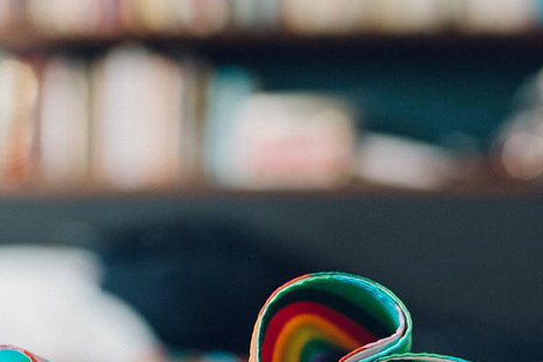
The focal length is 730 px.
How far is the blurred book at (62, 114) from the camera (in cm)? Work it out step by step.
Edge pixels: (64, 58), (61, 185)
Physical size: about 29.7 cm
Size in pixels = sqrt((64 - 61)^2 + (185 - 58)^2) = 127 px
Depth = focal length * physical size / size in pixels = 730 * 29.7 / 127 = 170.7 cm
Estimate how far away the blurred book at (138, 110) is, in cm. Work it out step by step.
Edge pixels: (137, 47), (137, 189)
Physical size: about 33.2 cm
Size in pixels = 189 - 47 = 142 px
Depth = focal length * physical size / size in pixels = 730 * 33.2 / 142 = 170.7 cm
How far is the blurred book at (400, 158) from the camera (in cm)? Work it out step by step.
Edge pixels: (356, 156), (459, 171)
Physical size: about 25.2 cm
Size in pixels = sqrt((459 - 356)^2 + (171 - 156)^2) = 104 px
Depth = focal length * physical size / size in pixels = 730 * 25.2 / 104 = 176.9 cm
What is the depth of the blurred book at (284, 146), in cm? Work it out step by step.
Edge pixels: (212, 147), (357, 147)
Physical size: about 34.1 cm
Size in pixels = 357 - 212 = 145 px
Depth = focal length * physical size / size in pixels = 730 * 34.1 / 145 = 171.7 cm
